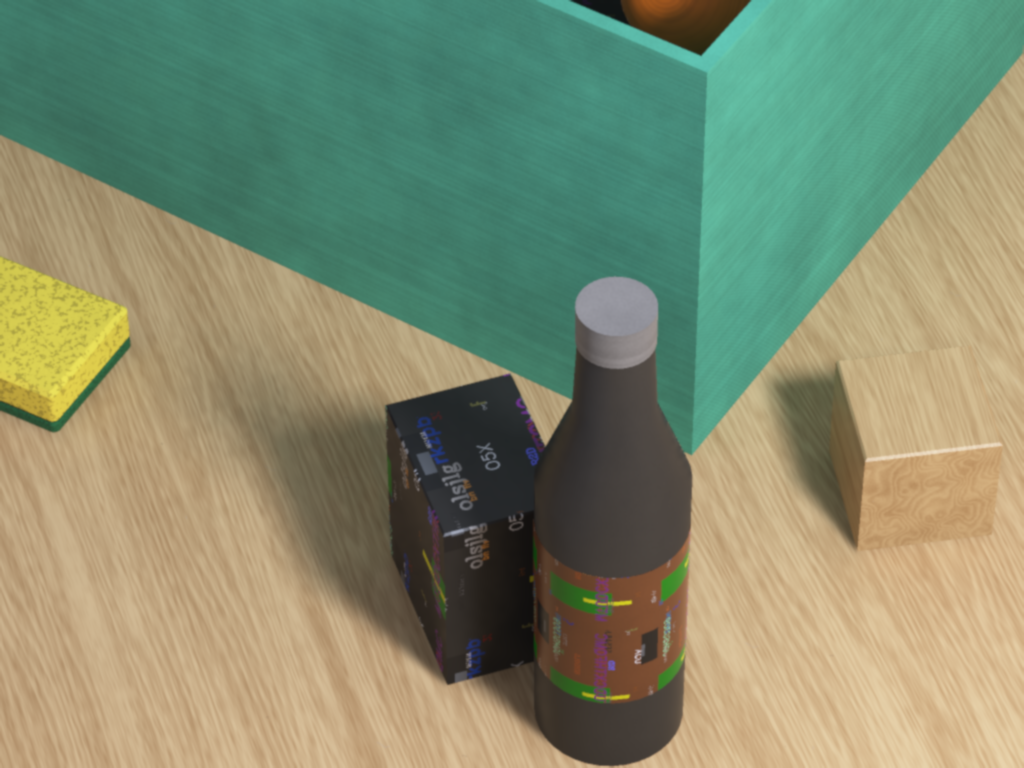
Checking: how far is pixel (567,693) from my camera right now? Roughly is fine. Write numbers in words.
one hundred sixty centimetres

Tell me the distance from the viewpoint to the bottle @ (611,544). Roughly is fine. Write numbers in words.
one hundred fifty-three centimetres

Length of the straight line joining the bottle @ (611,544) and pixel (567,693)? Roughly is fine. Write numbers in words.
ten centimetres

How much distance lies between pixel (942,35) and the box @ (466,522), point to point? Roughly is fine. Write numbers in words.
thirty-six centimetres

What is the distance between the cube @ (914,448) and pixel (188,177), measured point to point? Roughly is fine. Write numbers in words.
thirty-six centimetres

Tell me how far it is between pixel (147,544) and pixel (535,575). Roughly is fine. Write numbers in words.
twenty-one centimetres

